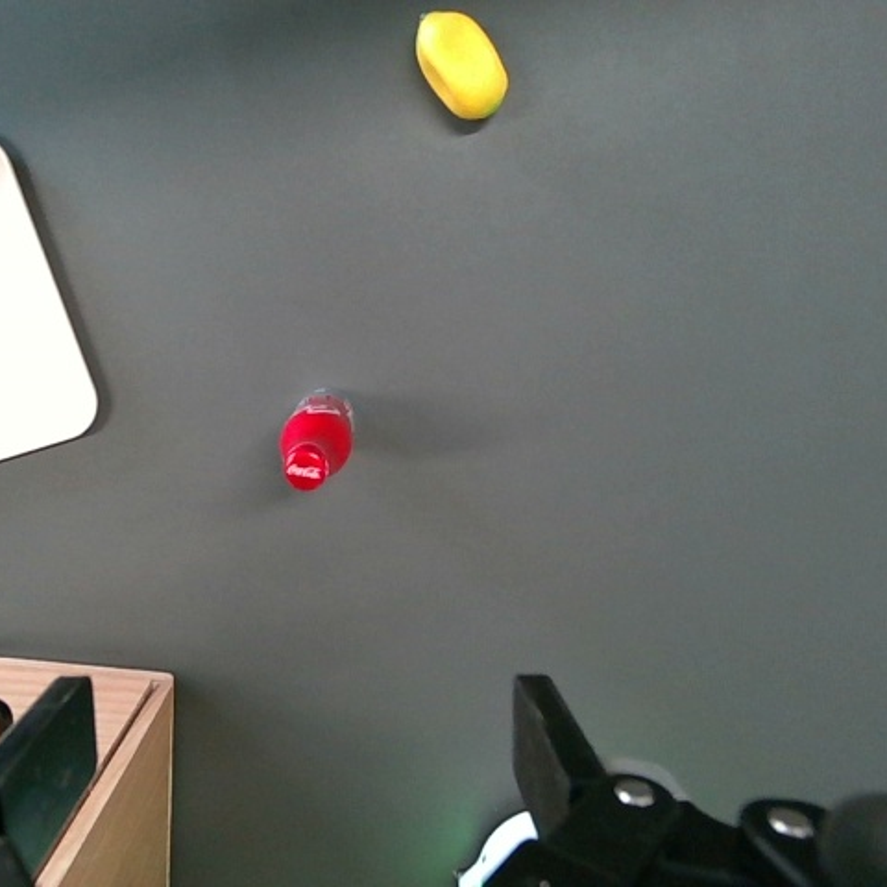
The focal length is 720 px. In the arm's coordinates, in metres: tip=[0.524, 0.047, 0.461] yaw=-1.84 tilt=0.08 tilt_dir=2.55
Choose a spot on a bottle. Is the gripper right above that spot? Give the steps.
Bottle: pixel (318, 433)
Going straight down, the gripper lands at: (346, 394)
Offset right in the image ~ -0.017 m
Offset up in the image ~ -0.011 m
Image right, in the arm's axes = (cos(yaw), sin(yaw)) = (cos(-1.84), sin(-1.84)) = (-0.266, -0.964)
Image up, in the arm's axes = (-sin(yaw), cos(yaw)) = (0.964, -0.266)
Move = offset right * image right + offset up * image up = -0.017 * (-0.266, -0.964) + (-0.011) * (0.964, -0.266) = (-0.006, 0.019) m
Goal = tip + move = (0.524, 0.047) + (-0.006, 0.019) = (0.518, 0.066) m
Length of the move = sqrt((-0.006)**2 + 0.019**2) = 0.01992 m
Lined up (within 0.02 m)? 0.01992 < 0.02, so yes
